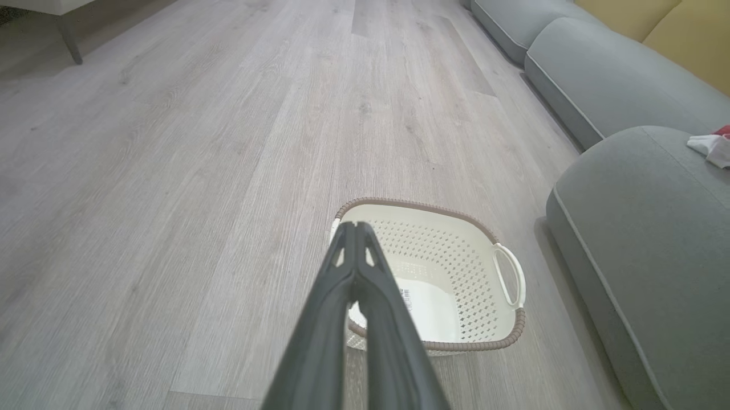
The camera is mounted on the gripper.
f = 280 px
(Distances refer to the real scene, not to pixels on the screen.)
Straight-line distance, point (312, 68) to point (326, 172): 575 mm.
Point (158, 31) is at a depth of 1009 mm.
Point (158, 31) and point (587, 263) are 1521 mm apart.
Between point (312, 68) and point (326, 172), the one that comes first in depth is point (326, 172).
